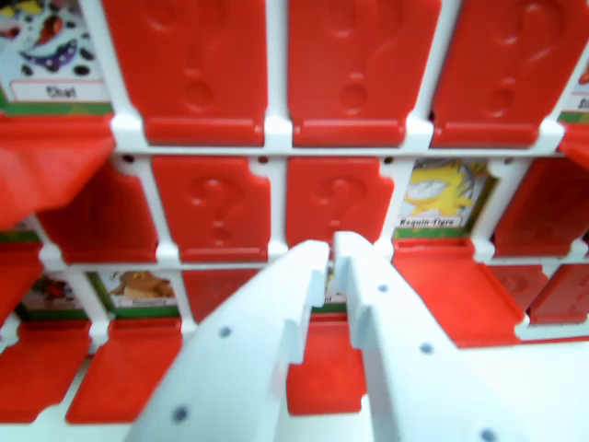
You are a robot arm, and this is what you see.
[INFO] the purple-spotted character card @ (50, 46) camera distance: 2.5 in
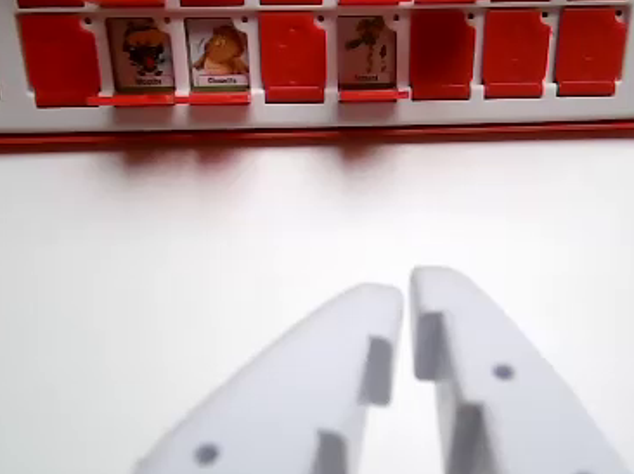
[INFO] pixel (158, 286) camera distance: 9.4 in
